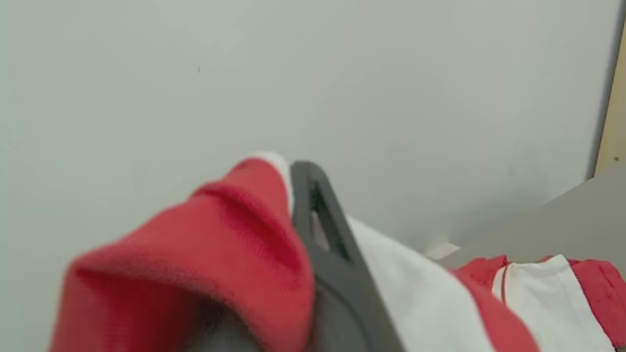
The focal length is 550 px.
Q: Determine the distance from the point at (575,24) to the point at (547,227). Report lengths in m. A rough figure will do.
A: 0.72 metres
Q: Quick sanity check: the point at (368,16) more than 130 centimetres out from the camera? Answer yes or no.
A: no
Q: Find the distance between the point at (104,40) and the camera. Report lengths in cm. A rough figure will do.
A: 56 centimetres
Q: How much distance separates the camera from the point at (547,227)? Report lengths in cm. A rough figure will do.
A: 87 centimetres
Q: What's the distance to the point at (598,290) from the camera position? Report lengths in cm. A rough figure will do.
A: 60 centimetres
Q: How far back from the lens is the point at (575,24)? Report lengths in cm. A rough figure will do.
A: 135 centimetres
